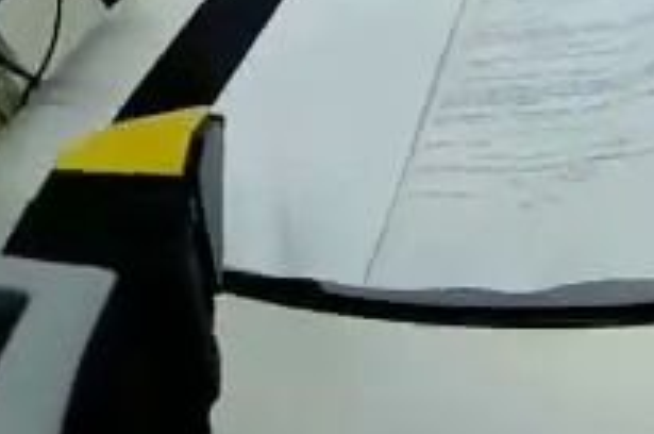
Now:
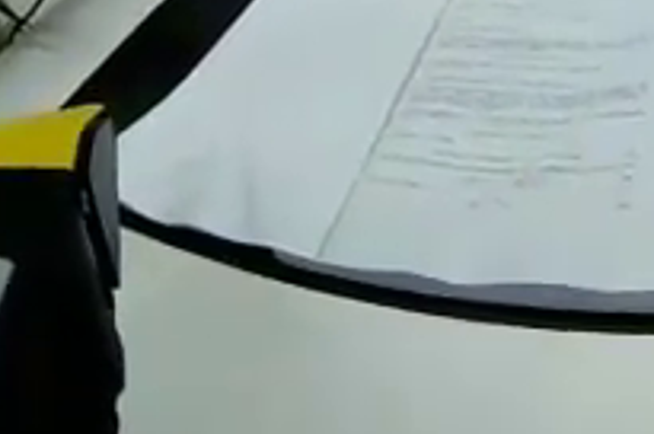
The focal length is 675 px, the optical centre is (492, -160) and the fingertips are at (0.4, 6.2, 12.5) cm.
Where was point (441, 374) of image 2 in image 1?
[496, 389]
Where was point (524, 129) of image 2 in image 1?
[563, 120]
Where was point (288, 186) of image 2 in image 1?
[327, 213]
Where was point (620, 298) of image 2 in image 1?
out of view
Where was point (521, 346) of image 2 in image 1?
[576, 348]
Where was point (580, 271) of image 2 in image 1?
[638, 262]
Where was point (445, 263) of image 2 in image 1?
[498, 271]
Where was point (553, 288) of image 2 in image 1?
[610, 284]
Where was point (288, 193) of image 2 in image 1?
[327, 219]
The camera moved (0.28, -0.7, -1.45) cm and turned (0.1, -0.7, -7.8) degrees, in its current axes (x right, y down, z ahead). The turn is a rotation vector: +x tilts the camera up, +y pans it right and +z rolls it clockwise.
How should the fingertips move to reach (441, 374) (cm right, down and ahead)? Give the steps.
Same point in image 1: (496, 389)
Lens distortion: too large to triangulate
Depth by eye ~ 20.7 cm
Right of the camera ~ -2.0 cm
Down from the camera ~ 21.4 cm
From the fingertips = (right, down, depth) - fingertips = (-2.0, 21.4, 20.7) - (0.4, 6.2, 12.5) = (-2.4, 15.2, 8.2) cm
Would closing now pinch that exact spot? no
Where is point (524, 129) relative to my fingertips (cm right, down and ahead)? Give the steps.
Same point in image 1: (563, 120)
Lens distortion: too large to triangulate
Depth by eye ~ 32.0 cm
Right of the camera ~ 1.6 cm
Down from the camera ~ 14.6 cm
From the fingertips = (right, down, depth) - fingertips = (1.6, 14.6, 32.0) - (0.4, 6.2, 12.5) = (1.2, 8.4, 19.5) cm
Would closing now pinch that exact spot? no
